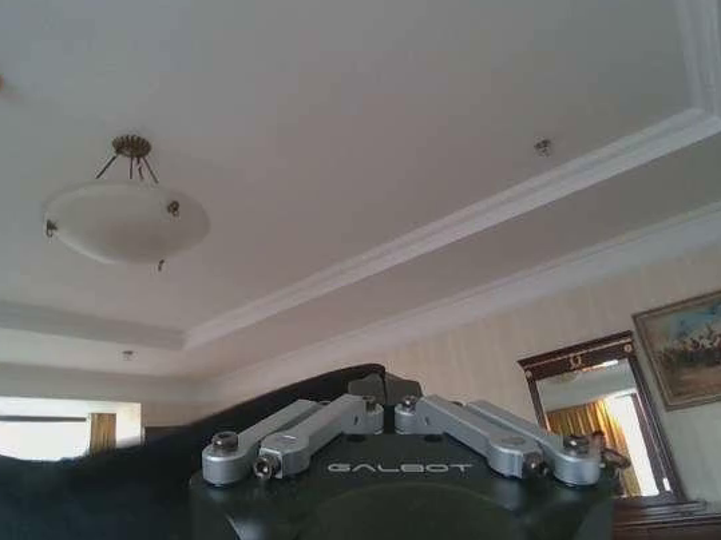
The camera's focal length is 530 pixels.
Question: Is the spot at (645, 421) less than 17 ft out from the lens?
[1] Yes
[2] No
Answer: [1]

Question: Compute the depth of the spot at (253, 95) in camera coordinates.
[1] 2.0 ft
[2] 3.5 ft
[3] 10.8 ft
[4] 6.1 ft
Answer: [4]

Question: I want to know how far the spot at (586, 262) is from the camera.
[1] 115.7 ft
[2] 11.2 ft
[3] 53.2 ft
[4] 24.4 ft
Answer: [2]

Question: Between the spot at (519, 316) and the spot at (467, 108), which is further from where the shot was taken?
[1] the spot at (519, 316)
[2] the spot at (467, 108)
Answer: [1]

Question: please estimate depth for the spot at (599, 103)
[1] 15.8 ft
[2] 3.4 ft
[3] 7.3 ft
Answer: [3]

